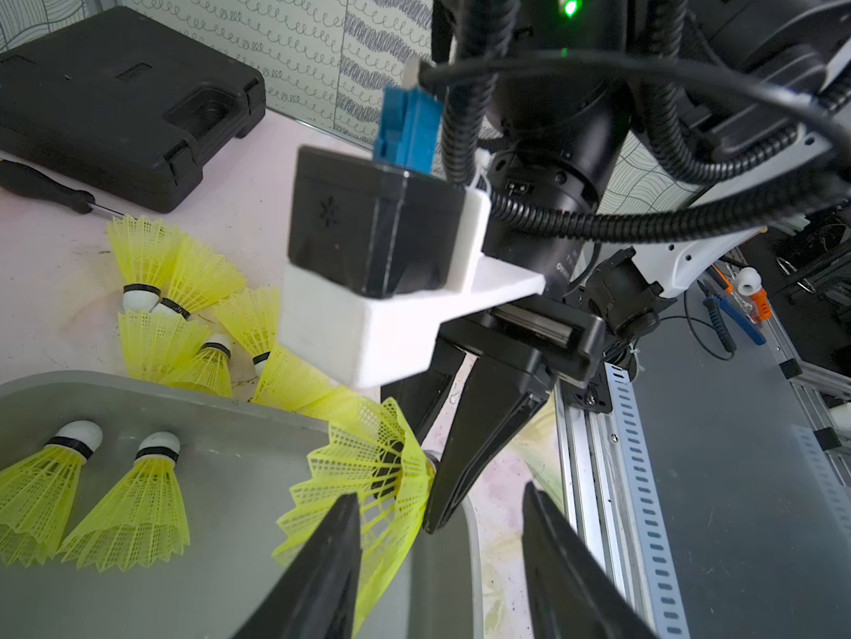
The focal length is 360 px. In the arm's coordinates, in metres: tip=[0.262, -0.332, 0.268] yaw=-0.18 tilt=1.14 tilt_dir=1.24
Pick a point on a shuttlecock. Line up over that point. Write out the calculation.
Shuttlecock: at (153, 513)
Where the gripper would land: (399, 539)
Offset right in the image: about -0.127 m
Offset up in the image: about 0.024 m
Image right, in the arm's axes = (cos(yaw), sin(yaw)) = (cos(-0.18), sin(-0.18)) = (0.984, -0.179)
Image up, in the arm's axes = (-sin(yaw), cos(yaw)) = (0.179, 0.984)
Move = offset right * image right + offset up * image up = -0.127 * (0.984, -0.179) + 0.024 * (0.179, 0.984) = (-0.121, 0.046) m
Target = tip + move = (0.262, -0.332) + (-0.121, 0.046) = (0.141, -0.286) m
Length of the move = sqrt((-0.121)^2 + 0.046^2) = 0.129 m
Lined up before the move (within 0.02 m)? 0.129 >= 0.02, so no
